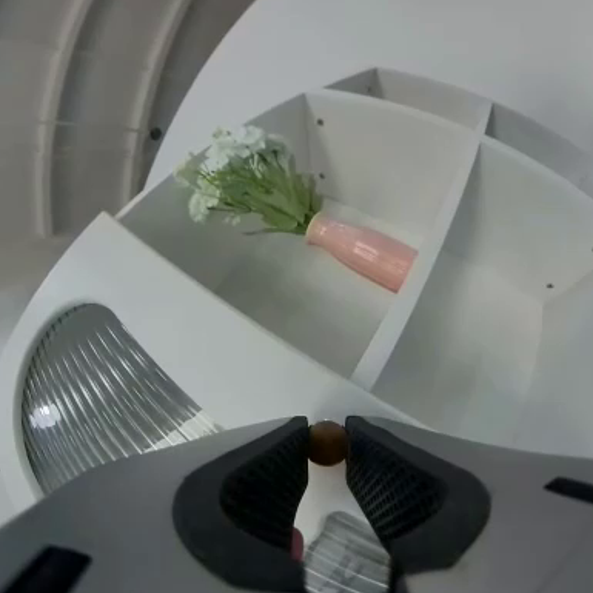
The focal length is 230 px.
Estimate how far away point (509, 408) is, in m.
0.324
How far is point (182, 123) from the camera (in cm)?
104.9
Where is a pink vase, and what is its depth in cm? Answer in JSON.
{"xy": [359, 251], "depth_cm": 25.4}
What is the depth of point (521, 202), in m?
0.291
